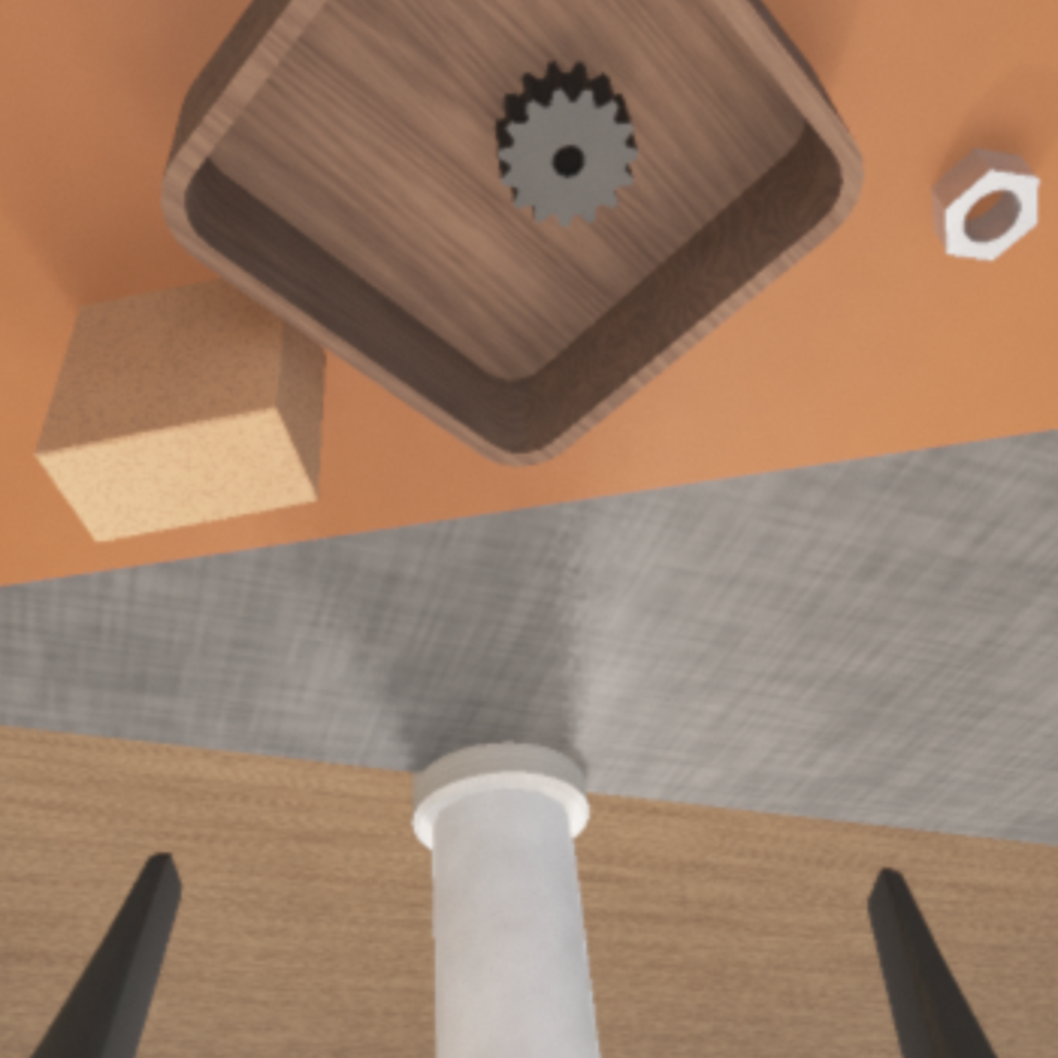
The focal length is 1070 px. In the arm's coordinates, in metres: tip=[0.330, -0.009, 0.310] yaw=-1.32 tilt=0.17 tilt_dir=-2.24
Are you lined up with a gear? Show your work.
Gear: at (557, 122)
Going straight down, the gripper lands at: (452, 61)
Error right in the image ≈ 0.026 m
Error up in the image ≈ -0.008 m
Image right, in the arm's axes = (cos(yaw), sin(yaw)) = (cos(-1.32), sin(-1.32)) = (0.248, -0.969)
Image up, in the arm's axes = (-sin(yaw), cos(yaw)) = (0.969, 0.248)
Move = error right * image right + error up * image up = 0.026 * (0.248, -0.969) + (-0.008) * (0.969, 0.248) = (-0.001, -0.027) m
New position = tip + move = (0.330, -0.009) + (-0.001, -0.027) = (0.329, -0.036) m
Distance to move = sqrt((-0.001)^2 + (-0.027)^2) = 0.027 m
Lined up (within 0.02 m)? 0.027 >= 0.02, so no
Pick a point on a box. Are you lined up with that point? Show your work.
Box: at (182, 412)
Going straight down, the gripper lands at: (452, 61)
Error right in the image ≈ -0.076 m
Error up in the image ≈ -0.061 m
Image right, in the arm's axes = (cos(yaw), sin(yaw)) = (cos(-1.32), sin(-1.32)) = (0.248, -0.969)
Image up, in the arm's axes = (-sin(yaw), cos(yaw)) = (0.969, 0.248)
Move = error right * image right + error up * image up = -0.076 * (0.248, -0.969) + (-0.061) * (0.969, 0.248) = (-0.078, 0.059) m
New position = tip + move = (0.330, -0.009) + (-0.078, 0.059) = (0.252, 0.050) m
Distance to move = sqrt((-0.078)^2 + 0.059^2) = 0.098 m
Lined up (within 0.02 m)? 0.098 >= 0.02, so no
